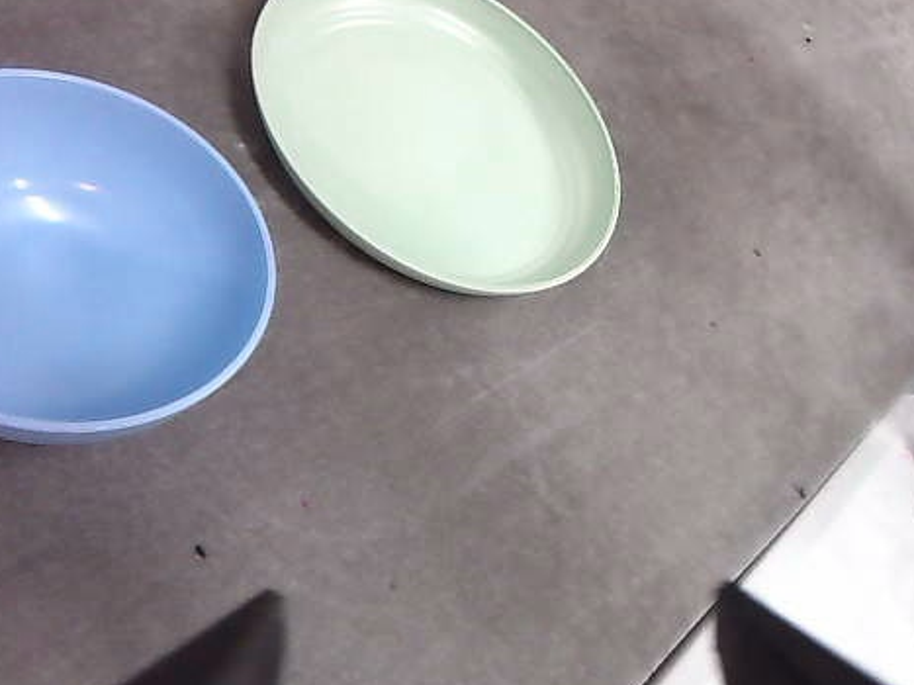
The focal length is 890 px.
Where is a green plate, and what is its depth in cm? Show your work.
Pixel: (435, 118)
Opposite edges: (267, 3), (600, 253)
Span in pixels = √((600 − 267)² + (253 − 3)²) = 416 px
Real span ≈ 20.0 cm
Depth = focal length × real span / span in pixels = 890 × 20.0 / 416 = 42.8 cm
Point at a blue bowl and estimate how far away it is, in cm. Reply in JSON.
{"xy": [55, 251], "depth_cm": 33.4}
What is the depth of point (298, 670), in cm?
32.2
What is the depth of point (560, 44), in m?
0.558
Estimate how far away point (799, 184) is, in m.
0.622
